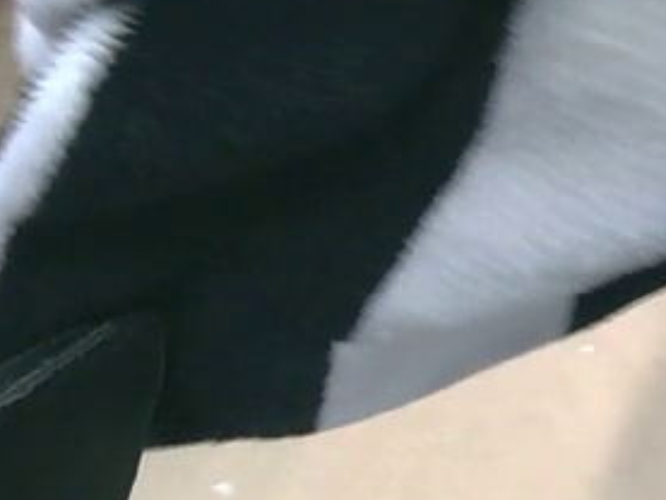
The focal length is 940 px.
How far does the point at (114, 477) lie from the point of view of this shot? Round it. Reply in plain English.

In this image, the depth of the point at (114, 477) is roughly 5 in.

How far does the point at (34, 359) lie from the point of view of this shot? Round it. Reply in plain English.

In this image, the depth of the point at (34, 359) is roughly 5 in.

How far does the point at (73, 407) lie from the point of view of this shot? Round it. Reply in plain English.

In this image, the depth of the point at (73, 407) is roughly 5 in.

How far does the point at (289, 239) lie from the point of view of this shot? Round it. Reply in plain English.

In this image, the depth of the point at (289, 239) is roughly 5 in.

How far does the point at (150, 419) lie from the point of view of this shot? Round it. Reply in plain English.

In this image, the depth of the point at (150, 419) is roughly 6 in.

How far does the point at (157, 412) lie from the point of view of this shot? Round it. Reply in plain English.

In this image, the depth of the point at (157, 412) is roughly 6 in.

